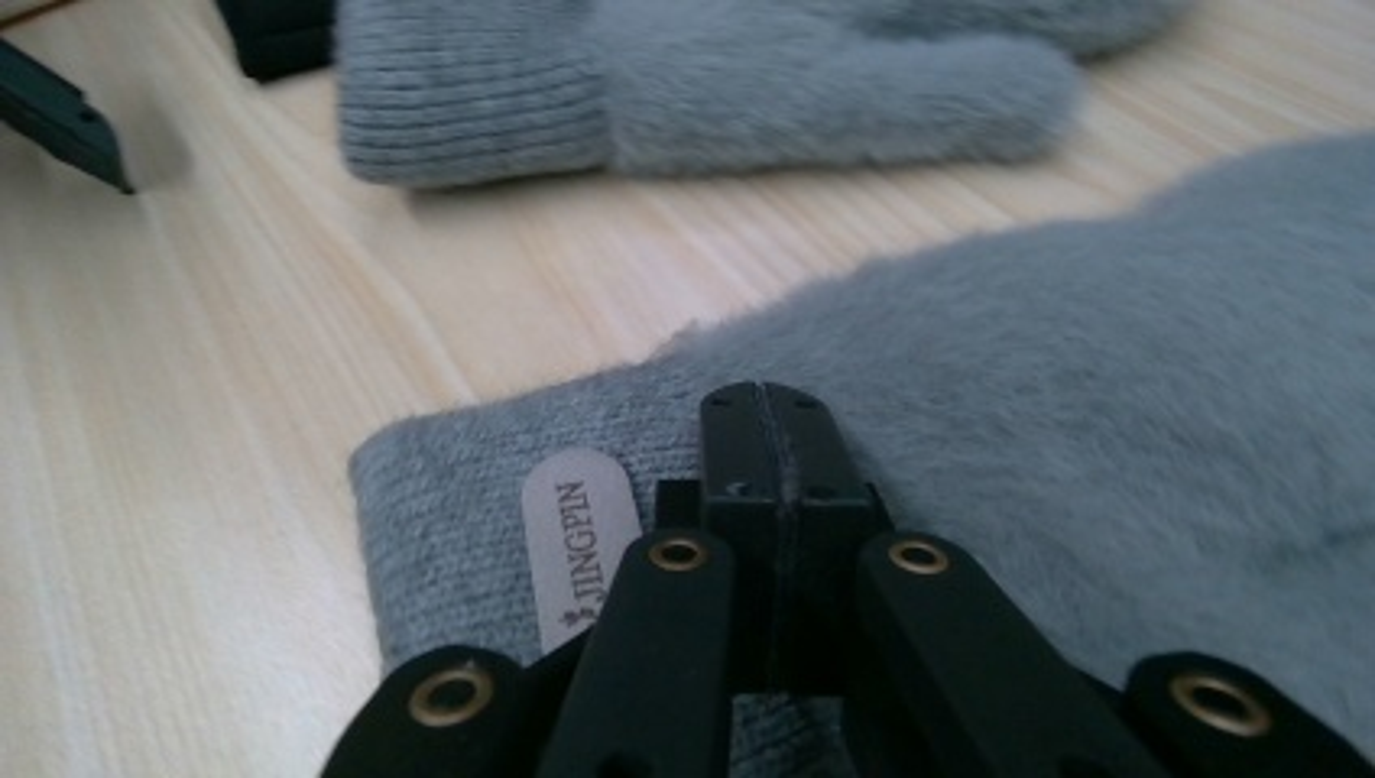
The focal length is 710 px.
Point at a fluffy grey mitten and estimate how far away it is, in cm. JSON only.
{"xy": [494, 89], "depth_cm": 15.8}
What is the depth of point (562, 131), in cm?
16.4
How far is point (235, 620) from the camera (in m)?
0.132
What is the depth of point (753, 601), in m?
0.078
